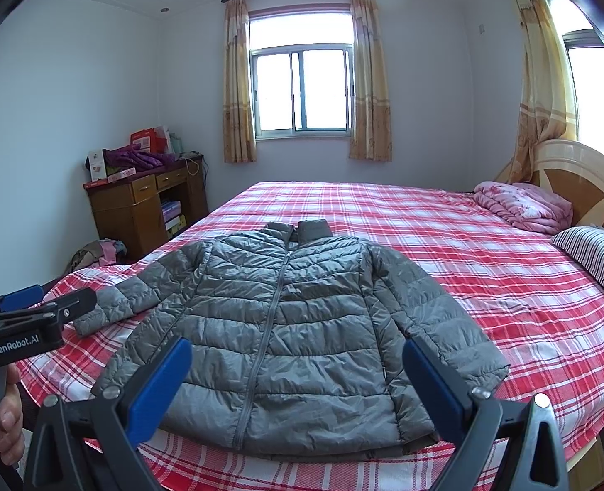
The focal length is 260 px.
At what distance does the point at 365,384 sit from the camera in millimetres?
272

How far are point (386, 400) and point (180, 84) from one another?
3.058m

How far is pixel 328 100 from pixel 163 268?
226.2 centimetres

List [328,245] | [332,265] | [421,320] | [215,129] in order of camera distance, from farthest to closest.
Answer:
1. [215,129]
2. [328,245]
3. [332,265]
4. [421,320]

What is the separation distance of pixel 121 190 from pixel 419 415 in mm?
1994

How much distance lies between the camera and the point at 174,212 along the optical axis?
6.863 ft

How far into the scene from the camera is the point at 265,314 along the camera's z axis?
417 mm

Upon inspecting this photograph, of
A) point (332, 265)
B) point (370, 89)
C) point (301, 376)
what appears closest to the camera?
point (301, 376)

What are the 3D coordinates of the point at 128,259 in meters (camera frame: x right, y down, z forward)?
(-1.361, 0.085, 1.663)

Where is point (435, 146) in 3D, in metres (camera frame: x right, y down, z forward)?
(1.255, -0.955, 2.040)

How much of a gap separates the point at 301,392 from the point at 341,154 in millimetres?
2282

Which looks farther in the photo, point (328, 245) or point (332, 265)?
point (328, 245)

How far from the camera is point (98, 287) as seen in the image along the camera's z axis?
0.493 meters

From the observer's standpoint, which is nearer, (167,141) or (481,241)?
(481,241)

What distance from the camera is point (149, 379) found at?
0.073 m

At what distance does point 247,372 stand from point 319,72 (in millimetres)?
2566

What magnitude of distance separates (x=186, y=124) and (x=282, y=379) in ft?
9.087

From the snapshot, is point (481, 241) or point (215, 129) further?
point (215, 129)

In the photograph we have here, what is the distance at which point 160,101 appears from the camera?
221.1cm

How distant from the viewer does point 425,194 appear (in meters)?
1.376

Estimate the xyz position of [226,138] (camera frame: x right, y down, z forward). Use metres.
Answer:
(-0.726, -1.050, 2.257)

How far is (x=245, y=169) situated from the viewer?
244.7 cm

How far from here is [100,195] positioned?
4.937ft
